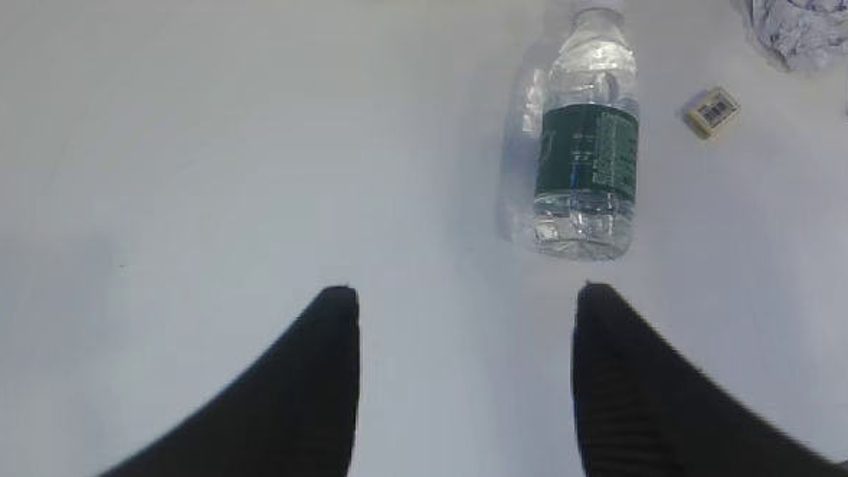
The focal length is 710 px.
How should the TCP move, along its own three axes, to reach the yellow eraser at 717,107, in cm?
Shift 17.2 centimeters to the right, 7.2 centimeters down and 35.6 centimeters forward.

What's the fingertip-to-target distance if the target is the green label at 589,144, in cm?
30.2 centimeters, roughly.

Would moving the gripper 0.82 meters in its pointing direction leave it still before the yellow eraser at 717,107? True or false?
False

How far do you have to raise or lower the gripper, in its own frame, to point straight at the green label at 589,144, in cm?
For the arm to point straight at the green label at 589,144, its up/down shift in the tool frame is 7.2 centimeters down.

